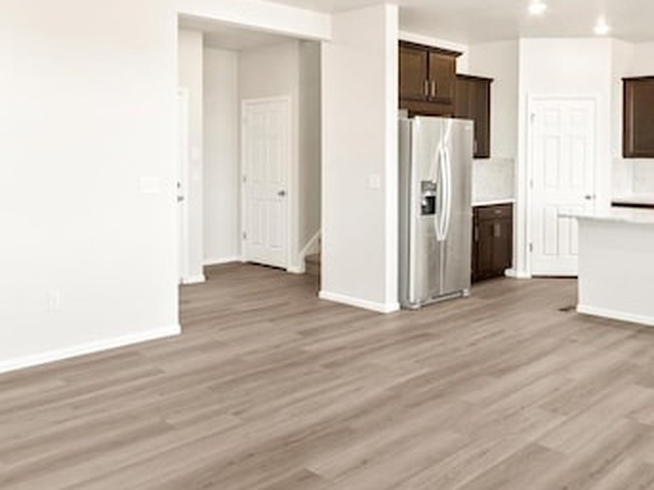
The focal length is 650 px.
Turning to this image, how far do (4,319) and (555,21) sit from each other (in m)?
5.66

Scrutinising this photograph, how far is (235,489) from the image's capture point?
117 inches

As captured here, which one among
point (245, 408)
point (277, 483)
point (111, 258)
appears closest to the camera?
point (277, 483)

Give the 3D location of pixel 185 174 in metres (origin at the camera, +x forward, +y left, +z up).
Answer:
(7.23, 1.59, 0.80)

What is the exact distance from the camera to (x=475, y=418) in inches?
148

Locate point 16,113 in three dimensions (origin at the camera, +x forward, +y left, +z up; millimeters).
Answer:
(4135, 2038, 864)

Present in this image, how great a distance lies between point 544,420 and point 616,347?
1660mm

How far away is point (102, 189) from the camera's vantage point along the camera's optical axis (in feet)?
15.2

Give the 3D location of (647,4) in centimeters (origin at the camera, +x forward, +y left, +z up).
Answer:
(575, -287, 216)

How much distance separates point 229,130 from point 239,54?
3.36ft

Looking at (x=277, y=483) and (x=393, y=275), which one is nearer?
(x=277, y=483)

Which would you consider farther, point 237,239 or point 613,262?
point 237,239

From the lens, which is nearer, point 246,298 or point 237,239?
point 246,298

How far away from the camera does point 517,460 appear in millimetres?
3290

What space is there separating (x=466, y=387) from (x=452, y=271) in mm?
2506

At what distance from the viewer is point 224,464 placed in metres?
3.19

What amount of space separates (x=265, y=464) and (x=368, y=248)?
10.3 feet

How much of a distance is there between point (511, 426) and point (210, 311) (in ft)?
10.1

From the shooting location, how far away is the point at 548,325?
5.69 meters

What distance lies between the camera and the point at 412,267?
20.2 feet

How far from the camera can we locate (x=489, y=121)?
7.87m

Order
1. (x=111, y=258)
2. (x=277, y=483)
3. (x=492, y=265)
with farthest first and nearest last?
(x=492, y=265) → (x=111, y=258) → (x=277, y=483)

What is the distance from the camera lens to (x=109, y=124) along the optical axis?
182 inches
